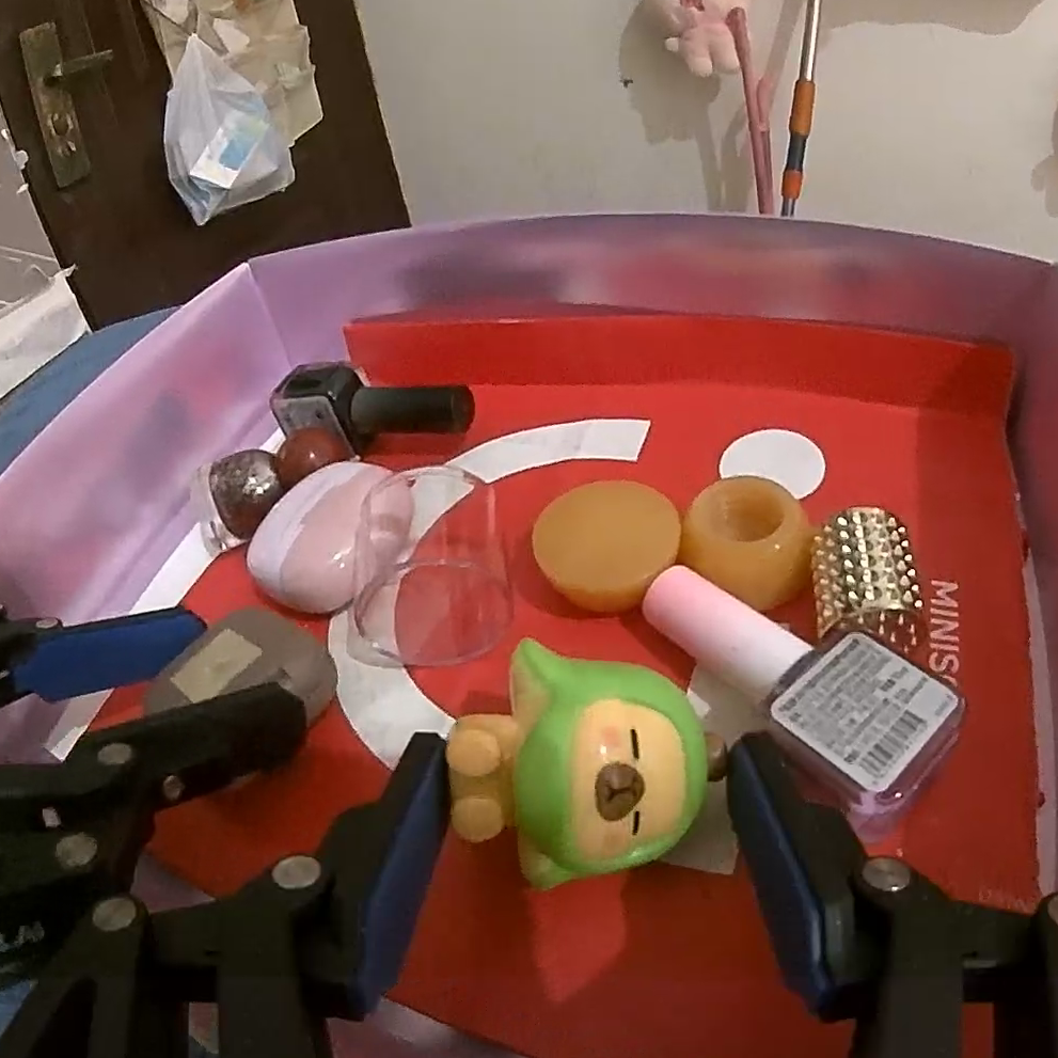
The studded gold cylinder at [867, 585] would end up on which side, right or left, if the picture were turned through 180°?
Left
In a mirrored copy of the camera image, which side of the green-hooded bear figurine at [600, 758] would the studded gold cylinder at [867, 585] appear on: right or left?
Left
